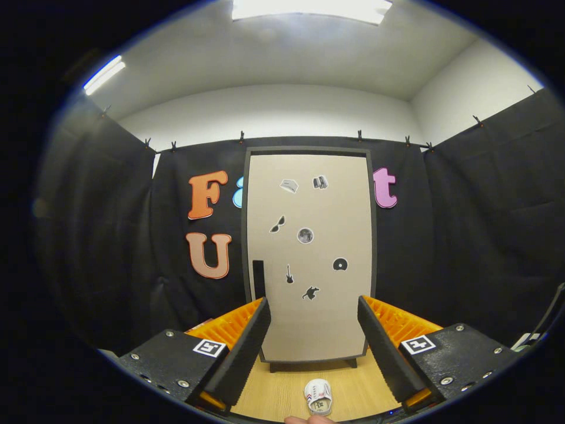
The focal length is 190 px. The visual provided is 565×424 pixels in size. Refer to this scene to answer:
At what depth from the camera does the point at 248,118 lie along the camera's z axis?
1.479 m

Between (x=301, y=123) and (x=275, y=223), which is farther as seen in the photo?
(x=301, y=123)

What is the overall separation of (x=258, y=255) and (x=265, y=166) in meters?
0.288

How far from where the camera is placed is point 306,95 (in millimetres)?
1530

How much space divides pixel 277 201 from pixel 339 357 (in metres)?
0.652

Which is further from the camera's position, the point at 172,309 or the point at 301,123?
the point at 301,123

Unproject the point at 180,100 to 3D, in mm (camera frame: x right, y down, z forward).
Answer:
(-1208, -1396, 1559)

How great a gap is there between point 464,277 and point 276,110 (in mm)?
2009

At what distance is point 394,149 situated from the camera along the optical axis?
1.090 m

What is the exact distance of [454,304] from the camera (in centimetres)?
66.0

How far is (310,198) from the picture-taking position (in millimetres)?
529

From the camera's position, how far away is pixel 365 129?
1.443 meters

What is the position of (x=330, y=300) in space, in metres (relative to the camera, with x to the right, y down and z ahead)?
(0.129, 0.293, 0.488)

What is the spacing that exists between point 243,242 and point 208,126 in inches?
57.65

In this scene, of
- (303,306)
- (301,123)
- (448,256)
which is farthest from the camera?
(301,123)

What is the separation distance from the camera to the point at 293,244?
51.6 centimetres

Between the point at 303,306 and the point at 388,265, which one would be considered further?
the point at 388,265

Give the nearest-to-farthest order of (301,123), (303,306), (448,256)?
(303,306)
(448,256)
(301,123)

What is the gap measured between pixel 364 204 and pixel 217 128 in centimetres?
147.7

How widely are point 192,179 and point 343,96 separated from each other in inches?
63.99

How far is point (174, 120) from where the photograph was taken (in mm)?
1502

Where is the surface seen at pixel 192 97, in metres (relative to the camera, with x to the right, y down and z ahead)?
(-1.055, -1.412, 1.560)

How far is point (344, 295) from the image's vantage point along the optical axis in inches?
19.14
